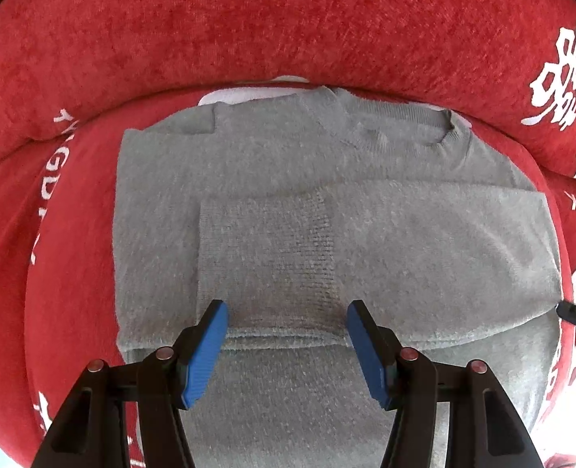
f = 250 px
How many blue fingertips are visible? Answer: Two blue fingertips.
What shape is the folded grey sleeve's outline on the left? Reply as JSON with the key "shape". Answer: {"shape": "rectangular"}
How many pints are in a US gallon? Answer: There are eight pints in a US gallon.
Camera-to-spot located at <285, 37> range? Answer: approximately 14.4 cm
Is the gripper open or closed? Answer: The gripper is open.
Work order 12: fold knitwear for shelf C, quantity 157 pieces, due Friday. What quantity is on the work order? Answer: 157 pieces.
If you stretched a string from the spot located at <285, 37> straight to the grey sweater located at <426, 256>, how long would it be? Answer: approximately 18.3 cm
